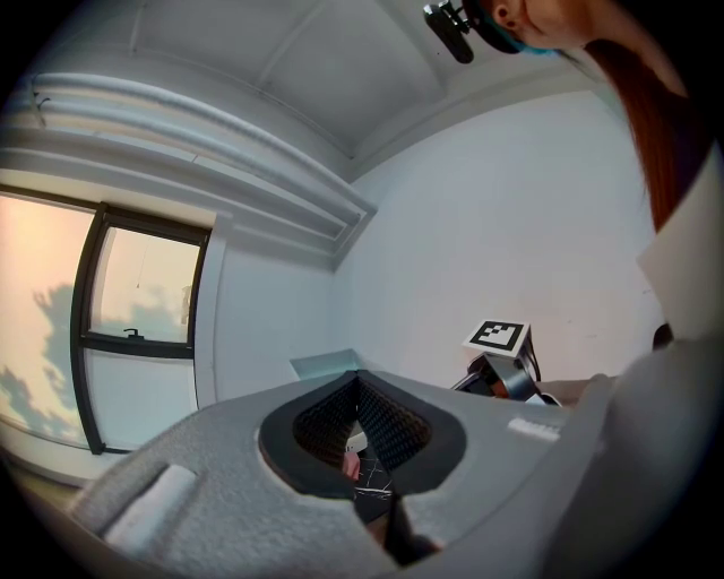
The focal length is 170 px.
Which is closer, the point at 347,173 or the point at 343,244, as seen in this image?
the point at 343,244

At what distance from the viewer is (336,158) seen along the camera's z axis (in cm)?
179.7

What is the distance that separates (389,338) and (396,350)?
0.088 metres

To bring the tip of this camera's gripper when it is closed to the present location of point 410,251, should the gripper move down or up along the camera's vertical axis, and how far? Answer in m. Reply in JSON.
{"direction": "up", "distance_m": 0.299}

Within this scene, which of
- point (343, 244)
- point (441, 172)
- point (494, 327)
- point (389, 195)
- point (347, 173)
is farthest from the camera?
point (347, 173)

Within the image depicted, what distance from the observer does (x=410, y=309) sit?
1050mm

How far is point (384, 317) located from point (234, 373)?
1.066m

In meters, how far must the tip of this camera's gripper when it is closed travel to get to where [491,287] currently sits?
0.920

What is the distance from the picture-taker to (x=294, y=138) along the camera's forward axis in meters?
1.353

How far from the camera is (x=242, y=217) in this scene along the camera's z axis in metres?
1.054

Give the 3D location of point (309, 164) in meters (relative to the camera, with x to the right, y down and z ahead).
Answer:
(-0.308, -0.745, 0.875)

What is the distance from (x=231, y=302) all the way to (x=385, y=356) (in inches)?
42.54

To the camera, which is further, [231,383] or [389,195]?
[389,195]

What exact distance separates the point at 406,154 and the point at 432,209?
712 mm

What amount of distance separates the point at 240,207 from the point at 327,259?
86.6 centimetres

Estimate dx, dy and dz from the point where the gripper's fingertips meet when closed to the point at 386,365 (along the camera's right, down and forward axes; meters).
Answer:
(0.166, 0.475, 0.980)

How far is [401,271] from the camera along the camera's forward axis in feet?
3.740

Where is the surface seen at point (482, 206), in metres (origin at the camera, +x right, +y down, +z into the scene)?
(0.711, -0.477, 0.817)

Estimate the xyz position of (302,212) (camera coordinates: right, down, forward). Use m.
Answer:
(-0.500, -0.657, 1.363)

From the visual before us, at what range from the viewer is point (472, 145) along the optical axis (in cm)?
87.0

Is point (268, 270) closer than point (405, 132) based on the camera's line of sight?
Yes

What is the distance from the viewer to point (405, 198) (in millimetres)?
1207

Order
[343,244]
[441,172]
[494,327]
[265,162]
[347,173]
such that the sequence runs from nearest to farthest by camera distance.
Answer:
[494,327], [265,162], [441,172], [343,244], [347,173]

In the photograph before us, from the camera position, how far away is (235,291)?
3.216 feet

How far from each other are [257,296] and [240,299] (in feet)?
0.388

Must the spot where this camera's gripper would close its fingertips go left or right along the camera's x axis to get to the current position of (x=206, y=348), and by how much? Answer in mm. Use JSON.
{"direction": "left", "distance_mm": 914}

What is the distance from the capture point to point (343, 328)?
56.05 inches
